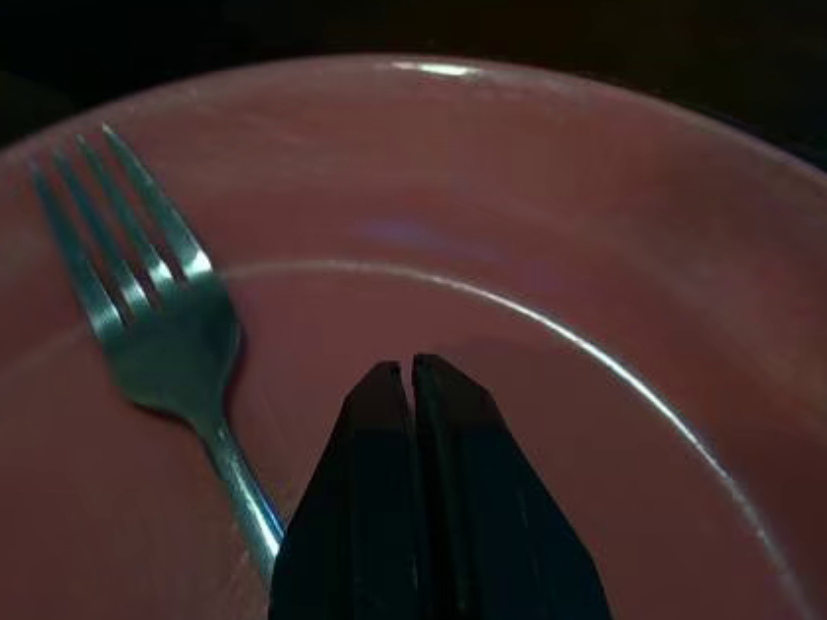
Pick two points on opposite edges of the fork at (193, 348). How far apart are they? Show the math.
Physical size ≈ 2.2 cm
Edges: (117, 383), (241, 328)
Size in the image = √((241 − 117)² + (383 − 328)²) = 136 px
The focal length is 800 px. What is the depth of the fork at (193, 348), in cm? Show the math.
Depth = focal length × physical size ÷ size in the image = 800 × 2.2 ÷ 136 = 12.9 cm
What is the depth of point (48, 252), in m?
0.14
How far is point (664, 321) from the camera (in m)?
0.12
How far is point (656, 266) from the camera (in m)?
0.12
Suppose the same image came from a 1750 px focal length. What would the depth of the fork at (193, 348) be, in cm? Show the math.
Depth = focal length × physical size ÷ size in the image = 1750 × 2.2 ÷ 136 = 28.3 cm
